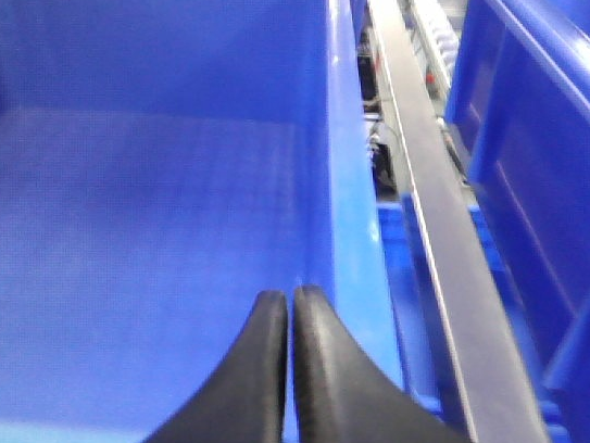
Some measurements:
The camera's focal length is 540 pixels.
Input: Which is at less depth: point (540, 172) or point (20, 55)? Use a full sentence.
Output: Comparing point (540, 172) with point (20, 55), the nearer to the camera is point (540, 172).
Input: Which is further off, point (556, 116) or point (217, 252)? Use a full sentence.
Output: As for point (556, 116) and point (217, 252), the farther away is point (217, 252).
Input: What's the straight distance from point (556, 116) over to point (105, 319)? Use inches. Use a full sentence.
Output: The actual distance between point (556, 116) and point (105, 319) is close to 11.4 inches.
